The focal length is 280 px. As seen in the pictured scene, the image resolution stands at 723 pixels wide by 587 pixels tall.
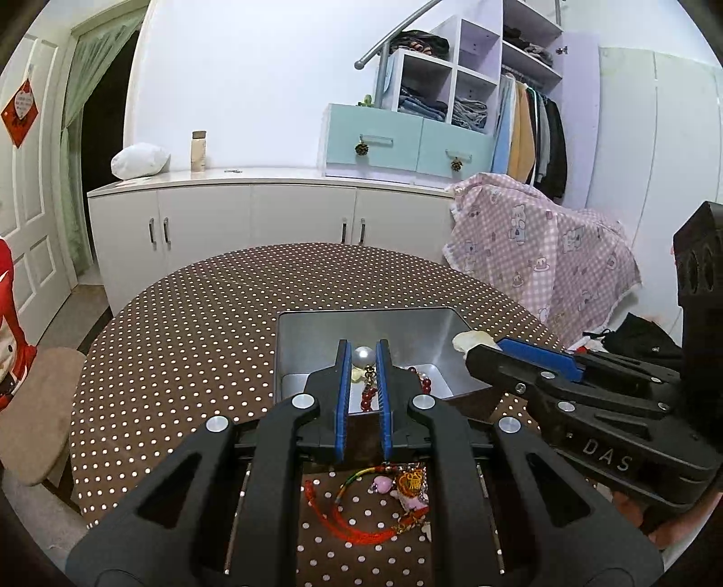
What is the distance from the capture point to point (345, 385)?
0.089 meters

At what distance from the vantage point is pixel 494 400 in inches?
5.85

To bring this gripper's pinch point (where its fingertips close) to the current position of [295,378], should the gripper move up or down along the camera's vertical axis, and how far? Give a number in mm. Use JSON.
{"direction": "down", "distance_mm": 46}

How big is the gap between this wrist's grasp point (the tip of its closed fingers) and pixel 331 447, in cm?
6.8

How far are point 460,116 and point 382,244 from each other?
68.9 cm

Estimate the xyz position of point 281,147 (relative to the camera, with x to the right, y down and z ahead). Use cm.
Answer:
(-39.7, -64.3, 121.2)

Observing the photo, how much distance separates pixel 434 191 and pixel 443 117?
0.346 metres

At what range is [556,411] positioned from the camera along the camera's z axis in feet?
0.228

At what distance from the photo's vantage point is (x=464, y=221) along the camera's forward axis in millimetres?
1041

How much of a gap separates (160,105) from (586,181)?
221.9 cm

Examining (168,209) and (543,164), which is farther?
(543,164)

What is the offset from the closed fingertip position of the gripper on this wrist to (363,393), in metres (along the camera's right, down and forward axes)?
(0.000, 0.054, 0.075)

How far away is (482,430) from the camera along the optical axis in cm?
6.8

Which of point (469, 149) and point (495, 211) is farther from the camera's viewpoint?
point (469, 149)

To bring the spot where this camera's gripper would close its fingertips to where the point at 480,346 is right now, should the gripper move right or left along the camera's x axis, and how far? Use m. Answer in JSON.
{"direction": "right", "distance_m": 0.061}

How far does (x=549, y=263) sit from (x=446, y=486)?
822 mm

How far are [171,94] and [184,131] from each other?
24.0cm

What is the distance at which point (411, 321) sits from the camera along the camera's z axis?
0.718ft

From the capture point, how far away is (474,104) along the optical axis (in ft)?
3.342

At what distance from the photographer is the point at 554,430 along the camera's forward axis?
0.218 feet

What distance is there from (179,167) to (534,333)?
5.115 ft

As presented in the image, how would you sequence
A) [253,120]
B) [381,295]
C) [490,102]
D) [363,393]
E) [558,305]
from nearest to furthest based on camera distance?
[363,393] → [381,295] → [558,305] → [490,102] → [253,120]

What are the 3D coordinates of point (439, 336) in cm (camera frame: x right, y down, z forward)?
(6.5, 4.8, 23.0)

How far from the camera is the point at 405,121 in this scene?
0.954 metres

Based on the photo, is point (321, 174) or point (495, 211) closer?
point (495, 211)

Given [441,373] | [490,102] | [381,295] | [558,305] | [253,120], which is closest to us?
[441,373]

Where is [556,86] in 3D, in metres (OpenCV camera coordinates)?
(1.091, -1.087, 0.994)
